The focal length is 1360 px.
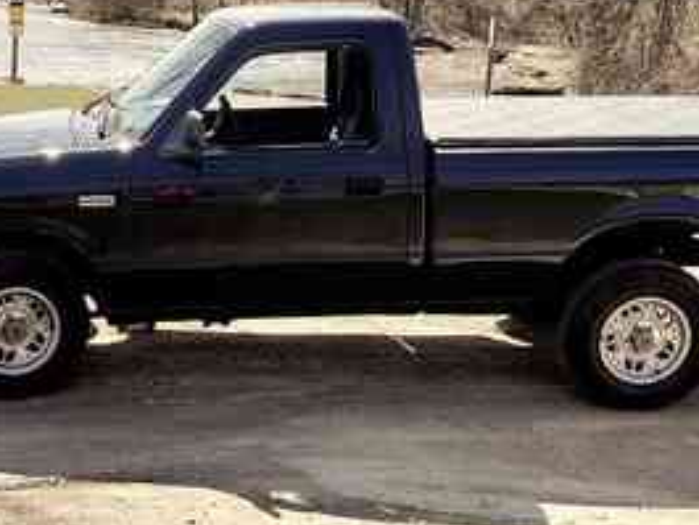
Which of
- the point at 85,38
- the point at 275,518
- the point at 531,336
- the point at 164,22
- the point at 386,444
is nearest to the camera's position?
the point at 275,518

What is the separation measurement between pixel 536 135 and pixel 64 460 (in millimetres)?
2832

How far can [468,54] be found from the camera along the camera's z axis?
3625 cm

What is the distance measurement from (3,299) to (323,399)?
1726 millimetres

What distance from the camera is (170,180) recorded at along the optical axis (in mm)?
6548

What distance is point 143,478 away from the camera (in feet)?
18.9

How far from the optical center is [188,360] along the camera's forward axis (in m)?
7.64

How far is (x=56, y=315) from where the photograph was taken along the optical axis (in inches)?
258

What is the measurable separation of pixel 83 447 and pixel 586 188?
276 centimetres

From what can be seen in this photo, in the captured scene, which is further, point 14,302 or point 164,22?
point 164,22

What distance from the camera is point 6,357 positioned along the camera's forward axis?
6.59m

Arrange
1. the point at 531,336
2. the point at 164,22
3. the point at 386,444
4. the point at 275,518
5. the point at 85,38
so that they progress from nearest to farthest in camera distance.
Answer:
the point at 275,518
the point at 386,444
the point at 531,336
the point at 85,38
the point at 164,22

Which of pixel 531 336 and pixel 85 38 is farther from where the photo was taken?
pixel 85 38

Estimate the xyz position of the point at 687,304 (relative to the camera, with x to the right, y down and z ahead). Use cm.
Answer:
(167, 22, 703)

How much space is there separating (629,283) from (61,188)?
284cm

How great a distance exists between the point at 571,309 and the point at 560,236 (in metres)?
0.38

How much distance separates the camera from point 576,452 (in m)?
6.48

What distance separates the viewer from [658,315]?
7073mm

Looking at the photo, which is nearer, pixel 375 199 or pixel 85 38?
pixel 375 199

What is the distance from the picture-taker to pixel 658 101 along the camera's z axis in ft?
26.0

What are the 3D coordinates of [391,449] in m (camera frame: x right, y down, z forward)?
(0.19, 0.87, 6.36)

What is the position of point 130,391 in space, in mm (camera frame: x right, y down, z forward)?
(-1138, 672, 6973)

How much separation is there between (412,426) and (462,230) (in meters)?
0.99
